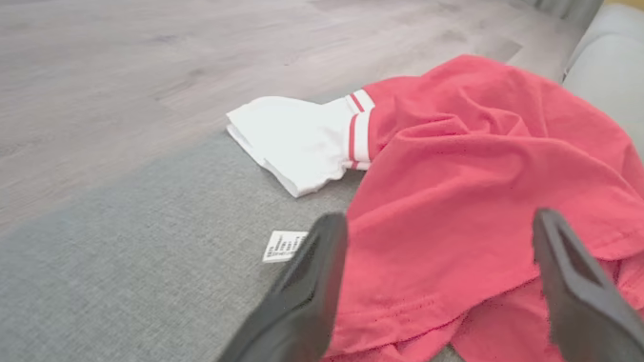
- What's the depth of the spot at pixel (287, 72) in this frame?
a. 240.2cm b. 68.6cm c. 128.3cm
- c. 128.3cm
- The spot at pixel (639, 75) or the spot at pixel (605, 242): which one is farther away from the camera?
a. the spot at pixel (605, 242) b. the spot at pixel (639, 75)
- b. the spot at pixel (639, 75)
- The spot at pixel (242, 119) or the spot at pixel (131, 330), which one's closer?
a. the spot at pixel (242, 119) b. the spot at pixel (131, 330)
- b. the spot at pixel (131, 330)
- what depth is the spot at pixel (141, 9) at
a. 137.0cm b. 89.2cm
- a. 137.0cm
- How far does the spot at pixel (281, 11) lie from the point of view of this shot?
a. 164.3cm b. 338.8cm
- a. 164.3cm
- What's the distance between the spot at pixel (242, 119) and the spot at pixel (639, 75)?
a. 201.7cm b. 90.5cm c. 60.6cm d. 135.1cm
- b. 90.5cm
